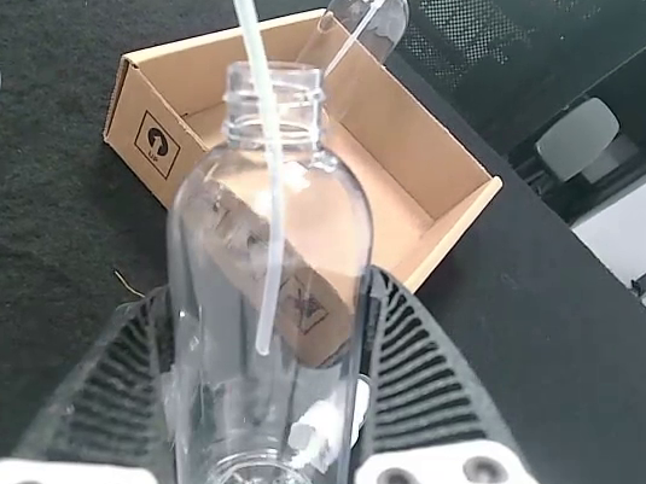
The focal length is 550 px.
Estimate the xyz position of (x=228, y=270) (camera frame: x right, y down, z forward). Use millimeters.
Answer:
(-20, 6, 115)

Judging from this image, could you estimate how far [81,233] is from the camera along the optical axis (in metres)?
0.228

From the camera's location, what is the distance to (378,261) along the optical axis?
30.1cm

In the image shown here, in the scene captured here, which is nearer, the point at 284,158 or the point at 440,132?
the point at 284,158

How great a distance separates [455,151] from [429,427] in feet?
0.830

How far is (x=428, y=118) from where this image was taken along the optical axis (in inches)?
12.63

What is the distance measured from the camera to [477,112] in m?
0.596

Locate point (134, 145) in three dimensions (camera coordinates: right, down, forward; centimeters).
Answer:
(-8.4, -4.3, 24.1)

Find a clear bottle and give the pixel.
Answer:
(267, 289)

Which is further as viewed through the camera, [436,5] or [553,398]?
[436,5]

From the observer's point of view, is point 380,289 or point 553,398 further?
point 553,398

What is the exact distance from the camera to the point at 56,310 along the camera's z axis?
20.7 centimetres

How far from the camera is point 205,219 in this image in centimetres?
11.5

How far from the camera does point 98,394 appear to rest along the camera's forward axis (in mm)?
94

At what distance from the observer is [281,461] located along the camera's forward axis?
123 millimetres

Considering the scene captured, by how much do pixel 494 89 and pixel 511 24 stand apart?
0.221 feet

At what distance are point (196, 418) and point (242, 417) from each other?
0.033ft

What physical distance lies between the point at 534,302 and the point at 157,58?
259 mm
